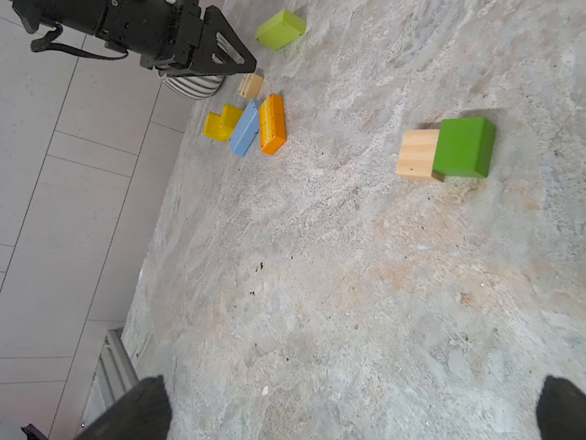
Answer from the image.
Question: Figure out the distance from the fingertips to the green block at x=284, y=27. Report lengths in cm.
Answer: roughly 40.0 cm

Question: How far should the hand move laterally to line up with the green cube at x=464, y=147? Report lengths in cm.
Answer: right: 6.9 cm

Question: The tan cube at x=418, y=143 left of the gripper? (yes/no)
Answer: no

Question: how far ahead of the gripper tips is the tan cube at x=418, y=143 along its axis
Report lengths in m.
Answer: roughly 0.174 m

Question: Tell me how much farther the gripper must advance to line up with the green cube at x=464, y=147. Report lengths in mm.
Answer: roughly 147 mm

